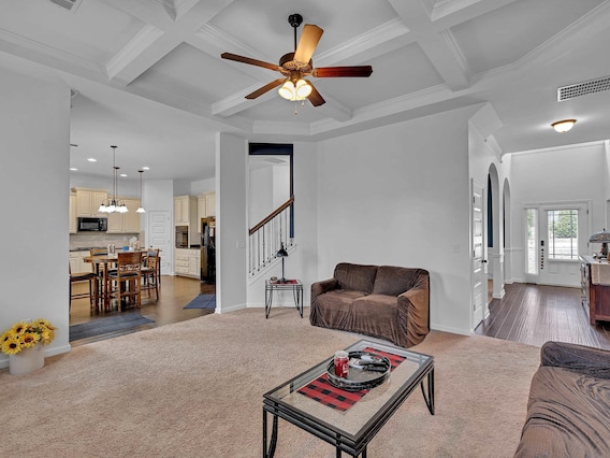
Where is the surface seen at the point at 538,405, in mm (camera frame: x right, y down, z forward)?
(1186, 899, 1688)

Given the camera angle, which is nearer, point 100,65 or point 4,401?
point 4,401

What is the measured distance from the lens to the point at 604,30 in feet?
8.97

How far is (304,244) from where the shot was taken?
5628 millimetres

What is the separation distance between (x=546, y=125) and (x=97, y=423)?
647cm

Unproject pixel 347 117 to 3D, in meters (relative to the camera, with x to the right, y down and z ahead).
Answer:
(0.61, -1.62, 4.74)

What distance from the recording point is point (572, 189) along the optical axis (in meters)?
7.66

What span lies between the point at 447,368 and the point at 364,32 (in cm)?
322

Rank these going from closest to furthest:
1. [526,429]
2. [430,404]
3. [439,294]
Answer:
1. [526,429]
2. [430,404]
3. [439,294]

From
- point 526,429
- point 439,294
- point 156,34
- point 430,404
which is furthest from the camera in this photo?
point 439,294

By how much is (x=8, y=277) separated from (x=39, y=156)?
1253 mm

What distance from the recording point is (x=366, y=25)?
2.85 metres

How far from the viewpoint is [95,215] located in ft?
27.7

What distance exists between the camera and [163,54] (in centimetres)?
301

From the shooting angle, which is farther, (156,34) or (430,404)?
(156,34)

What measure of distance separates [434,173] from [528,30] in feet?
6.08

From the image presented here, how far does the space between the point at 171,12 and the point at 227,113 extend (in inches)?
78.5

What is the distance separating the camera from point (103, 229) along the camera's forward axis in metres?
8.61

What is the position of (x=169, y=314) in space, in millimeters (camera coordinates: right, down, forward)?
(-2159, 1353, 5075)

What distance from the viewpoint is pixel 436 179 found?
444 centimetres

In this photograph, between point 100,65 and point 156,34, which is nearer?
point 156,34

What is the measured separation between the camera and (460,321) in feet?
13.9

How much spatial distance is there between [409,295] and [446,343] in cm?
73
